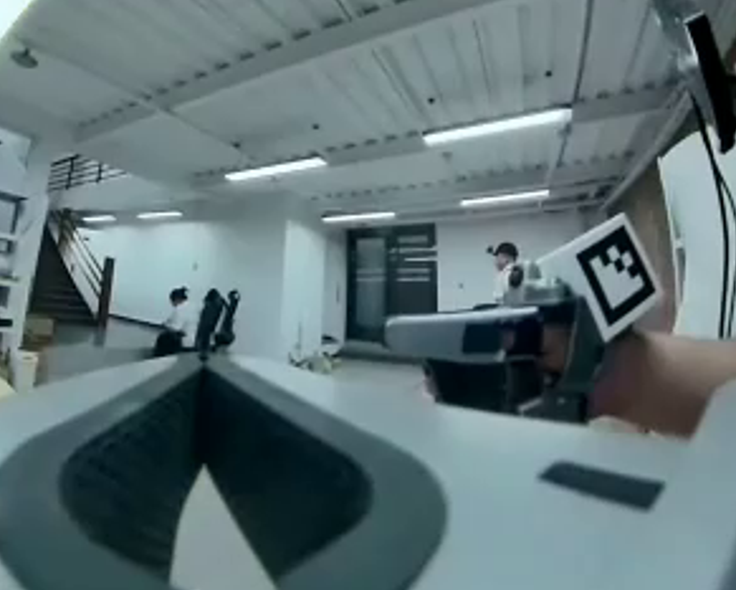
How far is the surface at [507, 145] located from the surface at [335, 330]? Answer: Roughly 4.11 m in a straight line.
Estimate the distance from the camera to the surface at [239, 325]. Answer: About 5.79 m from the camera.
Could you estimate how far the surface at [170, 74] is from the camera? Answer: Depth: 2.43 m.
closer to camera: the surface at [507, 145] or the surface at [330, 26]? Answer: The surface at [330, 26] is closer.
